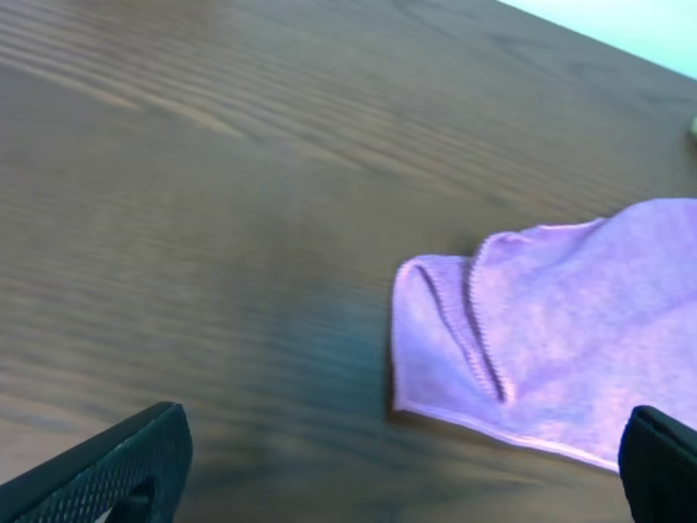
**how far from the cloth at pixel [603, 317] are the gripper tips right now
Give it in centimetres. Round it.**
24

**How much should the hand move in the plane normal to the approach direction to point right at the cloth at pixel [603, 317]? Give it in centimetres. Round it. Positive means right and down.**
[13, 9]

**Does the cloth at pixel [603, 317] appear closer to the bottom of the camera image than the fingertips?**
no

